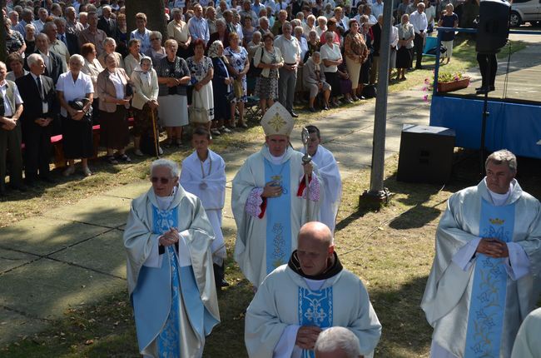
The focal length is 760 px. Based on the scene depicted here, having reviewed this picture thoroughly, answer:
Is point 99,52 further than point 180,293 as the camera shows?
Yes

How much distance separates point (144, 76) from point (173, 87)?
0.95 metres

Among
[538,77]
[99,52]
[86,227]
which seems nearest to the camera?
[86,227]

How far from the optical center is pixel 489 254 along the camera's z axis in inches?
225

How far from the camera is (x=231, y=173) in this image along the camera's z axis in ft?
40.4

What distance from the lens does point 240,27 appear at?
18.2 m

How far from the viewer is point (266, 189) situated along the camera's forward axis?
21.8ft

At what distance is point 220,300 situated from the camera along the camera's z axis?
7594 mm

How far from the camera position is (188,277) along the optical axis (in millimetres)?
6098

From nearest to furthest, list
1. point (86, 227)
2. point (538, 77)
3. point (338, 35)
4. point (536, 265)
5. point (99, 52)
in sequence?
point (536, 265) → point (86, 227) → point (538, 77) → point (99, 52) → point (338, 35)

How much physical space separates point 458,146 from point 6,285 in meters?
7.83

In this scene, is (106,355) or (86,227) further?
(86,227)

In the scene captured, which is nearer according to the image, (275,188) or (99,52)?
(275,188)

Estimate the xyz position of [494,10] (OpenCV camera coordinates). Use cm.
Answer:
(325, -244, 1104)

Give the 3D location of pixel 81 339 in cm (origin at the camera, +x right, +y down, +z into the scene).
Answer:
(-168, 142, 678)

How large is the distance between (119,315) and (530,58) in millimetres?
8675

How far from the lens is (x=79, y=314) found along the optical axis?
24.0 ft

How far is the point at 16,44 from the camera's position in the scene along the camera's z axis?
1399 cm

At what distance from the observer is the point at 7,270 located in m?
8.33

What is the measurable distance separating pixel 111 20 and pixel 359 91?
6456 millimetres

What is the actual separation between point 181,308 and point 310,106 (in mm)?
11959

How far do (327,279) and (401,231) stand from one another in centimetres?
548

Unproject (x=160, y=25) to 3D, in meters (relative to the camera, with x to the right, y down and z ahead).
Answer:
(-2.23, -3.11, 15.44)
